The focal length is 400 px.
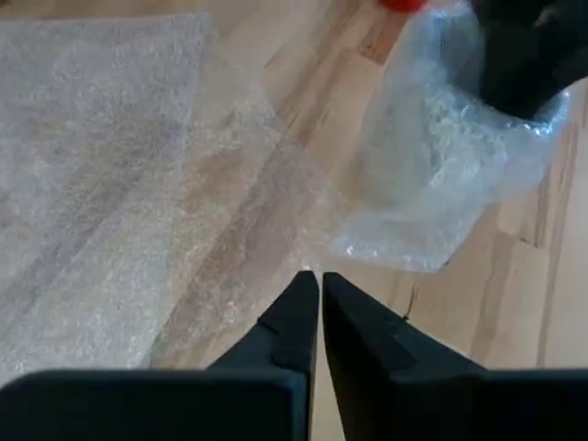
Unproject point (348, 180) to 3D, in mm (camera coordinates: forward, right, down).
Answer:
(301, 41, -30)

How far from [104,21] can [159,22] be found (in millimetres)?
44

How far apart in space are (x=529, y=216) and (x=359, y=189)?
0.468ft

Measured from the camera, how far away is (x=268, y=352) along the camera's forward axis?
0.204ft

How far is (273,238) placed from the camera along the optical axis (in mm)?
268

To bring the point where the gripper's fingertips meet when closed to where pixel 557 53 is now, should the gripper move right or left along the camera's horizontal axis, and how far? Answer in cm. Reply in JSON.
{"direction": "right", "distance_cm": 11.0}

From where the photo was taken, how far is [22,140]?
0.264 meters

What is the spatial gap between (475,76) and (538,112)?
0.038 m

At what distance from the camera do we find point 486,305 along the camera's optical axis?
276 mm

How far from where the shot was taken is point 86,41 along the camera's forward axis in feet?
1.027

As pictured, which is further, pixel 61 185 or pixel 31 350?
pixel 61 185

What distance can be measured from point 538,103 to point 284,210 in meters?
0.160

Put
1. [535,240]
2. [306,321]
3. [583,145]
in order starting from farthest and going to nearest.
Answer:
[583,145]
[535,240]
[306,321]

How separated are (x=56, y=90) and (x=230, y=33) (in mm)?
150

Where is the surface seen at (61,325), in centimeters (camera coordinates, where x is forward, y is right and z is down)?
(21.9, -13.1, 5.9)

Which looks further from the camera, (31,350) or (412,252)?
(412,252)

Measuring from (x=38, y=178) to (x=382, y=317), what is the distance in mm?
260

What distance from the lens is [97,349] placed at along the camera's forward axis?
0.216m

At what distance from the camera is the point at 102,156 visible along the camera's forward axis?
27.0 cm

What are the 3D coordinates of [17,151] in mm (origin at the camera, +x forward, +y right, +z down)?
(260, -185, -46)

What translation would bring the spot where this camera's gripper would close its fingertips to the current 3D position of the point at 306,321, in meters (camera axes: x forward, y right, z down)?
(-0.035, -0.006, -0.001)

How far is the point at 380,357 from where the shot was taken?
6.2 cm

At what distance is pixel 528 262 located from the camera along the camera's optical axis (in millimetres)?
299

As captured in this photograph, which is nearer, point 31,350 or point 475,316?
point 31,350

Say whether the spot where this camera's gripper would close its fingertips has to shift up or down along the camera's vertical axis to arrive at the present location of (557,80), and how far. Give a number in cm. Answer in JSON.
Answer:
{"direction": "up", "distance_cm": 8.7}

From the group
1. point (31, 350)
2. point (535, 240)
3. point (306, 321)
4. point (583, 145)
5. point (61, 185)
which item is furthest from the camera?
point (583, 145)

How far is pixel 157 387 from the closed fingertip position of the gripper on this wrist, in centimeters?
7.8
